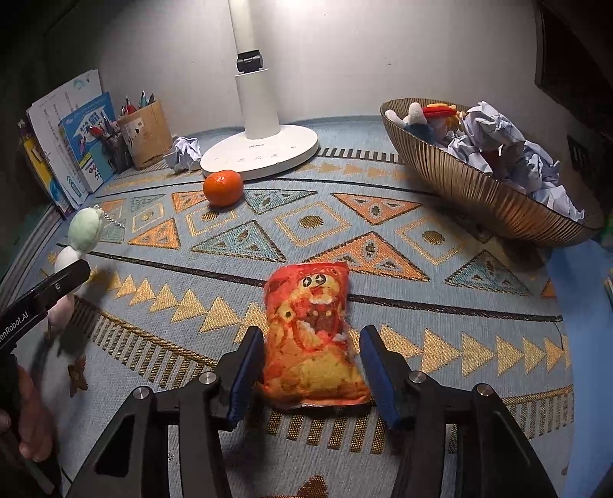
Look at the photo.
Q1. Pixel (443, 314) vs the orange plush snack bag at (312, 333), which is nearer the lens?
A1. the orange plush snack bag at (312, 333)

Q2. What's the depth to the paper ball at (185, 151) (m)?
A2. 0.261 m

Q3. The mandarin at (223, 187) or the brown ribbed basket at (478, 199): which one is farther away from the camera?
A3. the mandarin

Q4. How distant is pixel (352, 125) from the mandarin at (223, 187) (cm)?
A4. 23.7 cm

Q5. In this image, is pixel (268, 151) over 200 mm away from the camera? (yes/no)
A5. yes

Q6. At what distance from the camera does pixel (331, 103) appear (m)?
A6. 0.293 m

